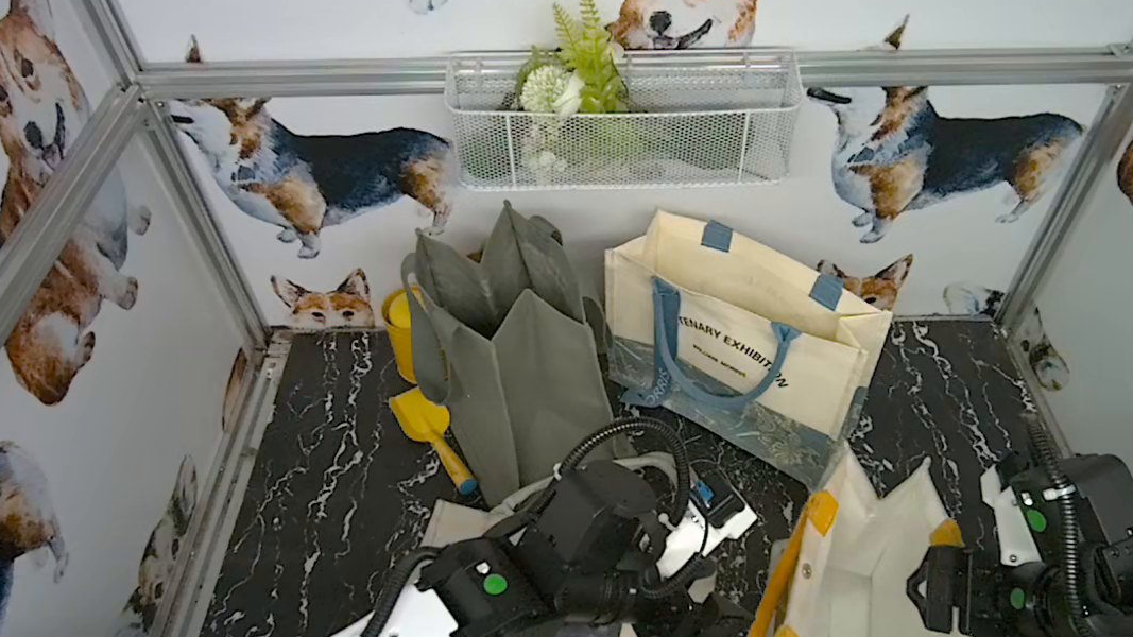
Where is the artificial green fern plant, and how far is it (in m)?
(581, 74), 0.834 m
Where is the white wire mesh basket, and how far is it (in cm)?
(689, 117), 86.0 cm
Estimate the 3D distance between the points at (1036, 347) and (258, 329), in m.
1.210
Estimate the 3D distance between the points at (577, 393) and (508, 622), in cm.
46.9
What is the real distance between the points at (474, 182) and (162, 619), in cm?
66.4
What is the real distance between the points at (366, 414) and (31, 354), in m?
0.437
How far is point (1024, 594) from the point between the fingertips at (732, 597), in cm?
23.3
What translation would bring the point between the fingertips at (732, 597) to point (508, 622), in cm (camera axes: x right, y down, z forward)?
-17.5, -3.2, -19.2
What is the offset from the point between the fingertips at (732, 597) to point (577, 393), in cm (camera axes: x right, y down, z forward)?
-14.6, -18.1, 25.3
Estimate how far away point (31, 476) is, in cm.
76.4
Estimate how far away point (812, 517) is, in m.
0.766
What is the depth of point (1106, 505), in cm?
48.9
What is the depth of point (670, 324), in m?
1.015
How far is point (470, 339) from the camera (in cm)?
84.3
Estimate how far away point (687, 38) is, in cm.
93.6
